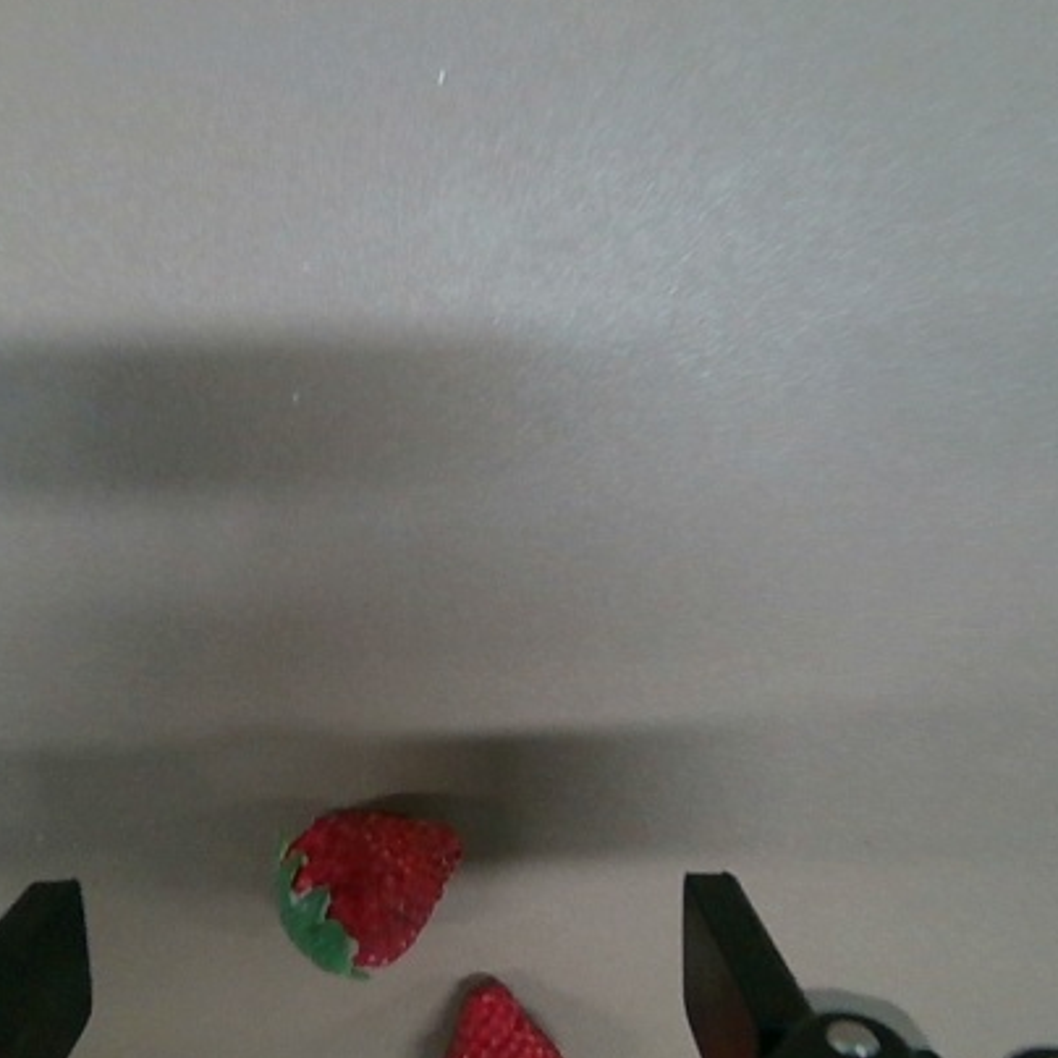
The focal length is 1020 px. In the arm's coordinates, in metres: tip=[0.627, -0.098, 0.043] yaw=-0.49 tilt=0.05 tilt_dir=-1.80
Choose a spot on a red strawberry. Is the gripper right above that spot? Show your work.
Red strawberry: at (362, 878)
Spot straight below the gripper: (398, 771)
Error right in the image ≈ -0.007 m
Error up in the image ≈ -0.015 m
Image right, in the arm's axes = (cos(yaw), sin(yaw)) = (cos(-0.49), sin(-0.49)) = (0.882, -0.471)
Image up, in the arm's axes = (-sin(yaw), cos(yaw)) = (0.471, 0.882)
Move = error right * image right + error up * image up = -0.007 * (0.882, -0.471) + (-0.015) * (0.471, 0.882) = (-0.013, -0.010) m
Goal = tip + move = (0.627, -0.098) + (-0.013, -0.010) = (0.614, -0.108) m
Distance to move = sqrt((-0.013)^2 + (-0.010)^2) = 0.016 m
Lined up (within 0.02 m)? 0.016 < 0.02, so yes
